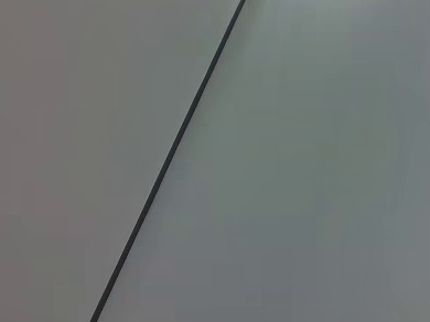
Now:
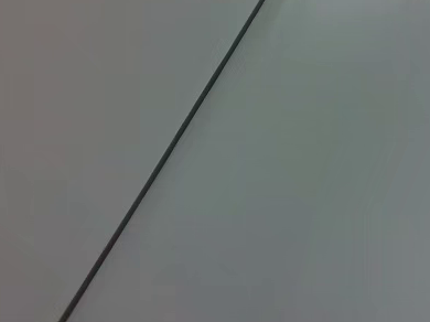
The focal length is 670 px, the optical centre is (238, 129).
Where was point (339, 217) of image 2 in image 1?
[339, 221]
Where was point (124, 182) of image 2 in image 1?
[120, 213]
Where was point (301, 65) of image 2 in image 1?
[282, 76]
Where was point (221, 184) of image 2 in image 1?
[217, 203]
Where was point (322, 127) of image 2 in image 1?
[311, 134]
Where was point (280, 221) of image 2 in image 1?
[281, 232]
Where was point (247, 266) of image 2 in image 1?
[254, 281]
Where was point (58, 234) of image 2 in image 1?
[61, 273]
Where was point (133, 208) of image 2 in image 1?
[133, 239]
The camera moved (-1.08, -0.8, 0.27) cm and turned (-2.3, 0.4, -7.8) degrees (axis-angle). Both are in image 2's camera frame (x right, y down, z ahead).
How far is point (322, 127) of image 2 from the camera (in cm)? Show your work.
In image 1: (311, 134)
Lens distortion: small
With the camera's turn undone = (311, 134) rotated by (2.3, -0.4, 7.8) degrees = (307, 117)
Disparity in x = 307 − 322 = -15 px
Pixels from centre = 307 − 238 = 69 px
Depth = (focal length × move right − pixels from centre × move ahead) / disparity = (670 × (-1.08) − 69 × 0.27) / (-15) = (-723.6 − 18.63) / (-15) = -742.23 / (-15) = 49.5 cm
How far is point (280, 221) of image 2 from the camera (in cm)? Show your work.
In image 1: (281, 232)
Lens distortion: small
With the camera's turn undone = (281, 232) rotated by (2.3, -0.4, 7.8) degrees = (264, 209)
Disparity in x = 264 − 280 = -16 px
Pixels from centre = 264 − 238 = 26 px
Depth = (focal length × move right − pixels from centre × move ahead) / disparity = (670 × (-1.08) − 26 × 0.27) / (-16) = (-723.6 − 7.02) / (-16) = -730.62 / (-16) = 45.7 cm
